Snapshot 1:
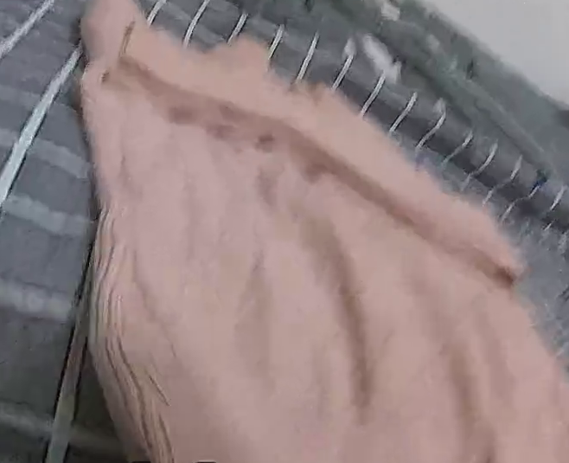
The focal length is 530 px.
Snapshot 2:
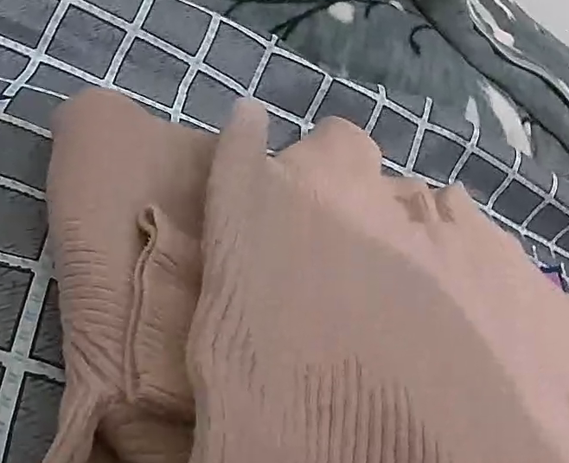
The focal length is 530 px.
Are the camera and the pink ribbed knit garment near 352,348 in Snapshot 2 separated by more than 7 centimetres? yes
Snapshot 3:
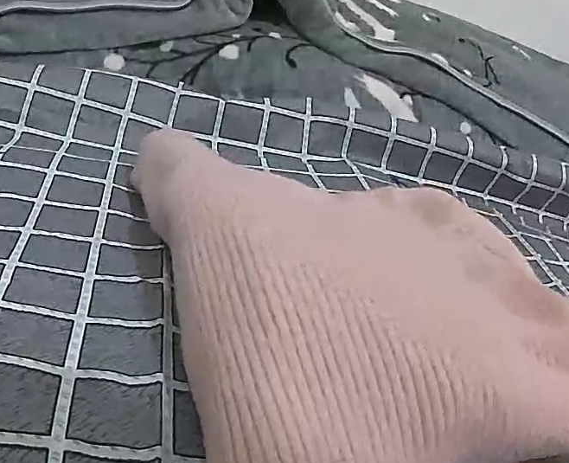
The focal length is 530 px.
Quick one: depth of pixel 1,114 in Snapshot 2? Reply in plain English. 20.2 centimetres or so.
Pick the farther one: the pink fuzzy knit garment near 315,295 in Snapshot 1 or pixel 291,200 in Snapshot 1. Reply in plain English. Pixel 291,200 in Snapshot 1, it's more distant.
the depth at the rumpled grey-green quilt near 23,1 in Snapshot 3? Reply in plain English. Looks like 43.3 centimetres.
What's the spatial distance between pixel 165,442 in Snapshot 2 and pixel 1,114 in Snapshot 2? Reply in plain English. Best guess: 16.5 centimetres.
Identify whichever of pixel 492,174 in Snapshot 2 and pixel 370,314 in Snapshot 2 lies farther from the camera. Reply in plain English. Pixel 492,174 in Snapshot 2 is further away.
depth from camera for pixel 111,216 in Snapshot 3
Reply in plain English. Depth: 32.4 centimetres.
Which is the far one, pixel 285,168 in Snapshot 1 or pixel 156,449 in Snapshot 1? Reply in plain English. Pixel 285,168 in Snapshot 1 is the farther one.
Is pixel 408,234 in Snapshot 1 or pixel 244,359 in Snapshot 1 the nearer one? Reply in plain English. Pixel 244,359 in Snapshot 1 is in front.
